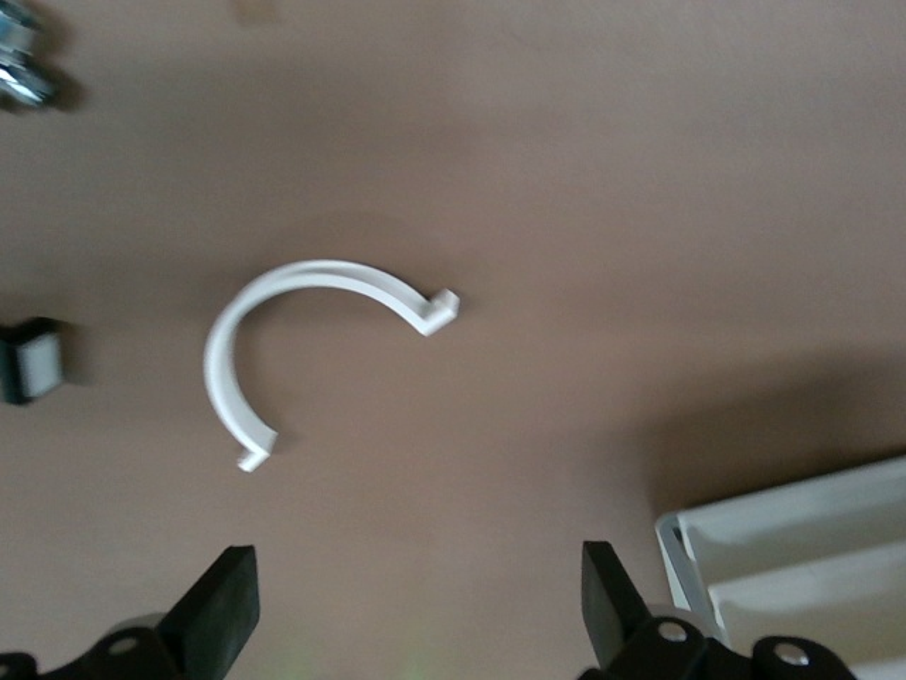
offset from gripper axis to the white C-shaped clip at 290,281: Left 90 mm, up 87 mm
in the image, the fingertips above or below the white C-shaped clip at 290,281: Below
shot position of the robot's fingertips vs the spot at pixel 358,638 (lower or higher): Higher
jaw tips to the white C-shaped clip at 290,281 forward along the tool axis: 172 mm
